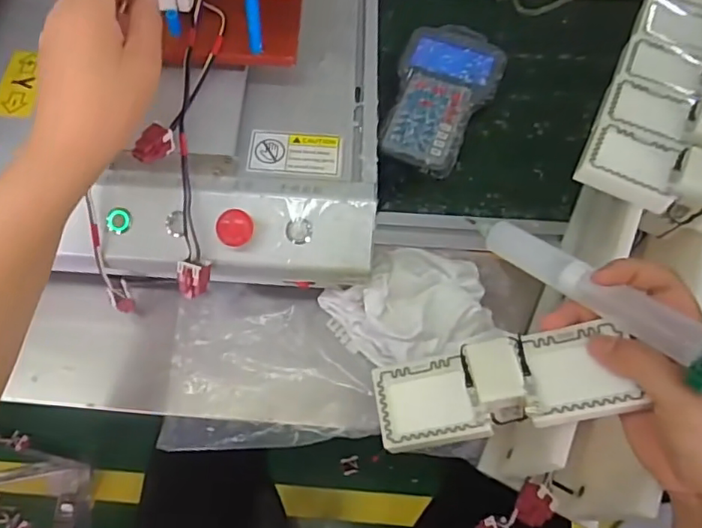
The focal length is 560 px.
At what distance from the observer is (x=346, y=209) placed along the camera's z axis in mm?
448

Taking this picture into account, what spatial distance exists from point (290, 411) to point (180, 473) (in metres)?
0.322

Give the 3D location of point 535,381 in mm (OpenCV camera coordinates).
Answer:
(114, 73, 374)

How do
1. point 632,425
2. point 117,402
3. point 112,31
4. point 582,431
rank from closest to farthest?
point 112,31
point 632,425
point 582,431
point 117,402

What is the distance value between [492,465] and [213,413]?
0.243 meters

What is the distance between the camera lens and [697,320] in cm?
35.3

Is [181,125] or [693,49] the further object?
[693,49]

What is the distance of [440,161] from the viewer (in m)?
0.594

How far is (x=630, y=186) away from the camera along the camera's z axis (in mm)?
447

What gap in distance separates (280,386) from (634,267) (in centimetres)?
30.7

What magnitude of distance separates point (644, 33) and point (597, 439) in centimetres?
34.0

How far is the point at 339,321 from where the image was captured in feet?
1.764

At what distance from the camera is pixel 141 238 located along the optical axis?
44.7 cm

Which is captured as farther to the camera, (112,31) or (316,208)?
(316,208)

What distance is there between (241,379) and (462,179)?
308 millimetres

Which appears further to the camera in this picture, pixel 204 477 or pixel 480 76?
pixel 204 477

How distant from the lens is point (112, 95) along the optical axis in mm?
322

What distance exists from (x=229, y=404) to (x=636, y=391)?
12.78 inches

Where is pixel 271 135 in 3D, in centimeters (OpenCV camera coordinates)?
(-6.8, -10.9, 46.5)

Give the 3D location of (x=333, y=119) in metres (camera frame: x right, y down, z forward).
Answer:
(-0.016, -0.123, 0.475)

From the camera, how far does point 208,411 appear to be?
50.9cm

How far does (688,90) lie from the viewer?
476mm

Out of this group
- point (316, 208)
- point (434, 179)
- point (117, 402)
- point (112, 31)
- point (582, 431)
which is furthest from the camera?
point (117, 402)
